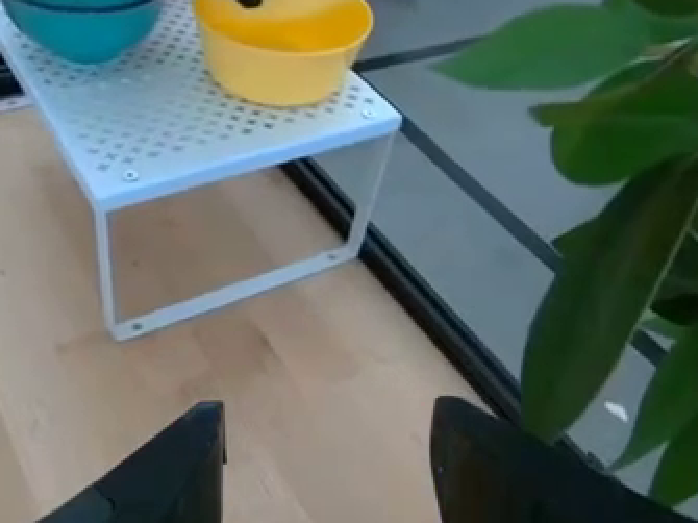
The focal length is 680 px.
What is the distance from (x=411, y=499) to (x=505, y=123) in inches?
83.94

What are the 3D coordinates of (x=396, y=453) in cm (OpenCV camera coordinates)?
(3.0, 12.7, 44.5)

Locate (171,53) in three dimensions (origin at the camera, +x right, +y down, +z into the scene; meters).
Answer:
(-0.127, -0.148, 0.478)

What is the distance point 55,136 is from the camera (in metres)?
0.398

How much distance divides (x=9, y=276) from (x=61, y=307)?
52 mm

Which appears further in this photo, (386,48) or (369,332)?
(386,48)

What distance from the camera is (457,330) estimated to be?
20.07 inches

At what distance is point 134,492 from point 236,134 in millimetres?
378

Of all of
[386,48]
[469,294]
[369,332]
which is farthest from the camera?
[386,48]

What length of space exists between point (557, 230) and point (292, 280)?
164.5 cm

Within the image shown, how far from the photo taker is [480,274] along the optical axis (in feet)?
6.078

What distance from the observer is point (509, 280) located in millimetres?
1855

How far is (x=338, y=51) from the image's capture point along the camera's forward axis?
1.416 ft

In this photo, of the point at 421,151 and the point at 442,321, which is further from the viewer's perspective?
the point at 421,151

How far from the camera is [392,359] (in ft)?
1.640

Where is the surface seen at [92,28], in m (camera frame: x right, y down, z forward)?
(-0.160, -0.145, 0.411)

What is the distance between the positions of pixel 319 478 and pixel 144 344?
154mm

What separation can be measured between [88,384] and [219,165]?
0.172 meters

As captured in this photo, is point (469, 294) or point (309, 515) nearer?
point (309, 515)

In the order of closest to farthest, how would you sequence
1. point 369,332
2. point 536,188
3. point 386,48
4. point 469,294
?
point 369,332
point 469,294
point 536,188
point 386,48

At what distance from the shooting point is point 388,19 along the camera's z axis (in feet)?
9.178

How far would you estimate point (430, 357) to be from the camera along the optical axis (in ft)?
1.669

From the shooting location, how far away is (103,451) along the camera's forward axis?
1.311 feet
